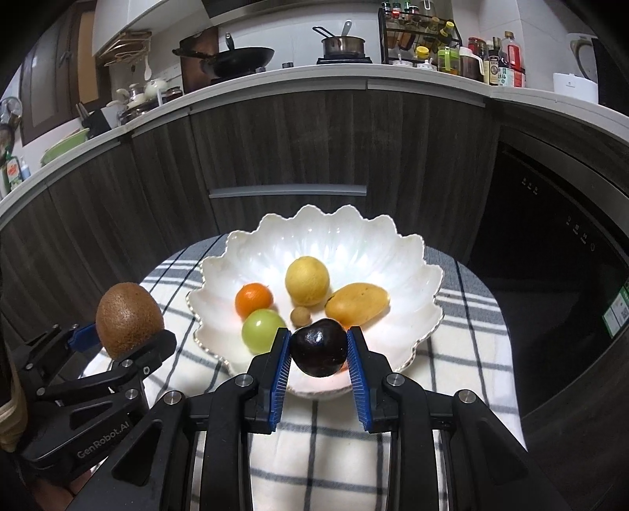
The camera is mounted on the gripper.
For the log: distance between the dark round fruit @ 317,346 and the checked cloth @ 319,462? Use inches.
About 5.9 in, straight-line.
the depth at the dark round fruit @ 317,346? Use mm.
107 mm.
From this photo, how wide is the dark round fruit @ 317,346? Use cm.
2.7 cm wide.
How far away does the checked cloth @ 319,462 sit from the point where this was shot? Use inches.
That's 6.6 in.
